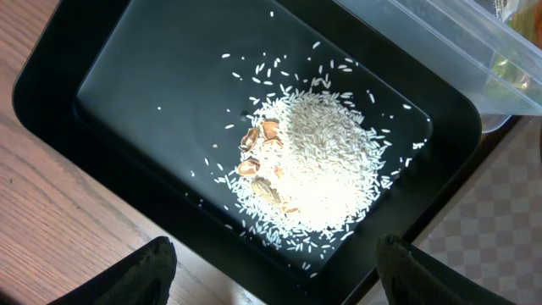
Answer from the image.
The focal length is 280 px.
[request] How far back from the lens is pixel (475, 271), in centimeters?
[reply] roughly 21.6 centimeters
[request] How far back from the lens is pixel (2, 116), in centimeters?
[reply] roughly 23.5 centimeters
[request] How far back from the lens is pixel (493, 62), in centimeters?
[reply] roughly 12.3 centimeters
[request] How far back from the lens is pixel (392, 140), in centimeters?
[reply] roughly 20.9 centimeters
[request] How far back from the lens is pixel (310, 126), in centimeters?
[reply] roughly 20.9 centimeters
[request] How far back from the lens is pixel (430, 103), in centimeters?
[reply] roughly 19.3 centimeters
